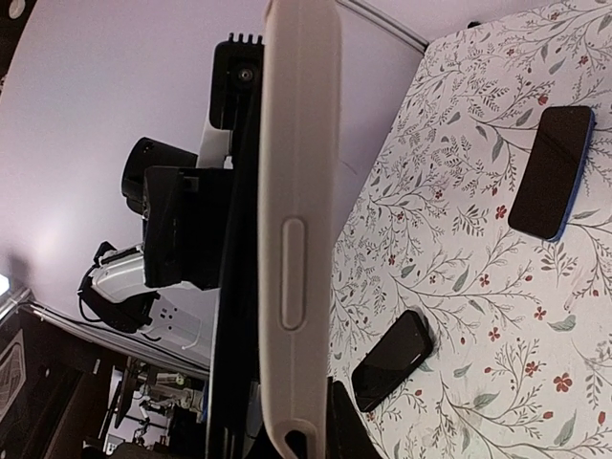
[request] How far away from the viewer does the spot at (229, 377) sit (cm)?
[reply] Around 7.9 cm.
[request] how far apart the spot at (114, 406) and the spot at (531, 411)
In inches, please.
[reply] Around 179.4 in.
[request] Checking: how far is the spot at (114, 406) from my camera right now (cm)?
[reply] Maybe 323.3 cm.
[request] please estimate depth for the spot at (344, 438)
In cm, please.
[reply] The camera is 6.3 cm from the spot at (344, 438).
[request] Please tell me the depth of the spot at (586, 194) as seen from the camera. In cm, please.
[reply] That's 22.2 cm.
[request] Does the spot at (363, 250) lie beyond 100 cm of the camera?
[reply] Nope
